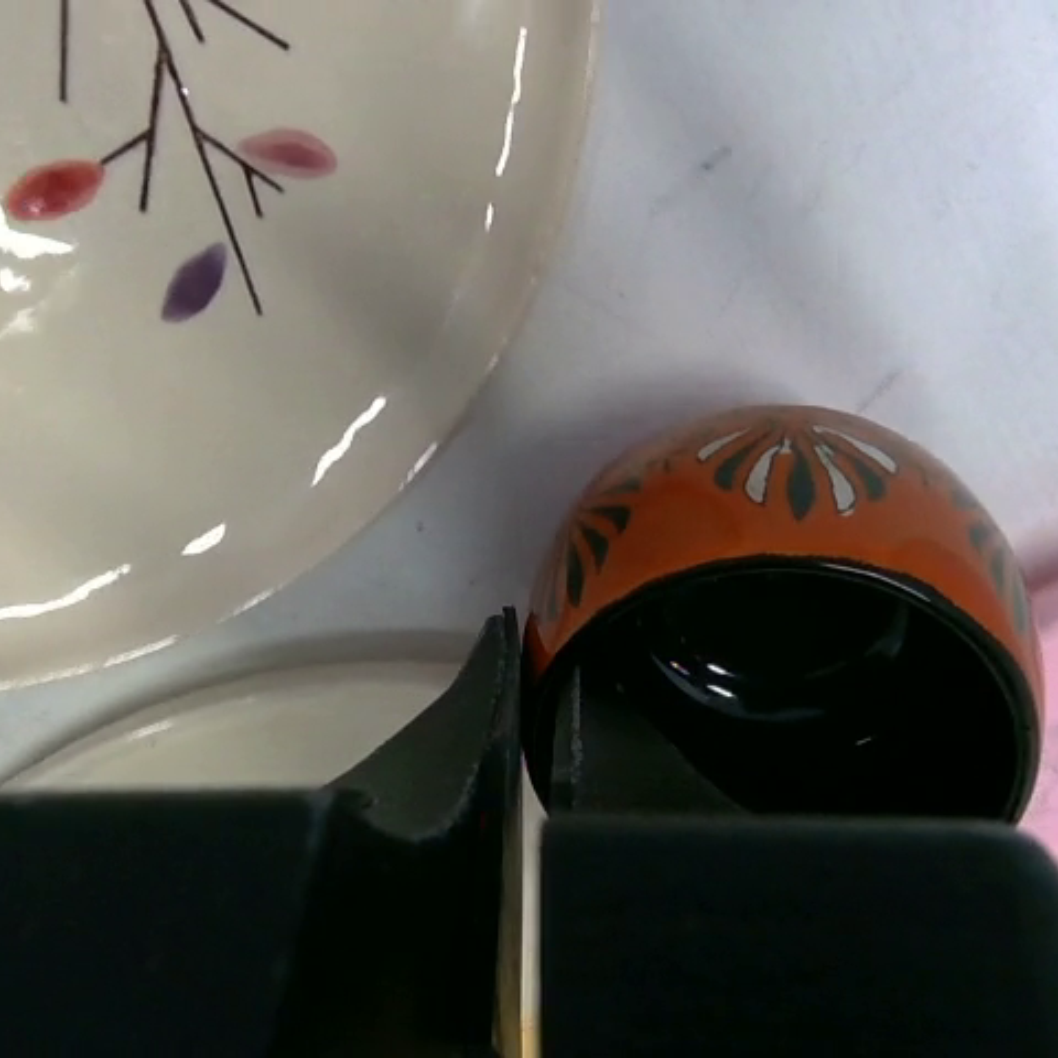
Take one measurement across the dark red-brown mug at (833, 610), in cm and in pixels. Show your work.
Real span ≈ 7.2 cm
Opposite edges: (531, 599), (1031, 618)
Span in the image = √((1031 - 531)² + (618 - 599)²) = 500 px
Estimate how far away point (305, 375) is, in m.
0.143
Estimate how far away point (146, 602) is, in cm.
15.3
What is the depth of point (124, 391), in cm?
13.5
